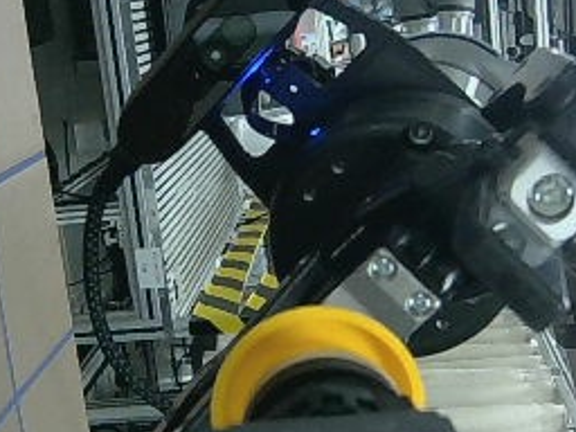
[request] The point at (363, 268) nearer to the lens than the point at (10, 354)? Reply YES or NO.
[reply] YES.
[request] Could you work out the distance between the point at (363, 268) and the point at (10, 354)?
[reply] 34.7 inches.
[request] what is distance of the point at (25, 120) to the camera
[reply] 46.2 inches.
[request] Which object lies further away from the lens, the point at (142, 145) or the point at (390, 313)?
[reply] The point at (142, 145).
[request] From where the camera stands, is the point at (385, 268) or the point at (289, 361) closer?
[reply] The point at (289, 361).
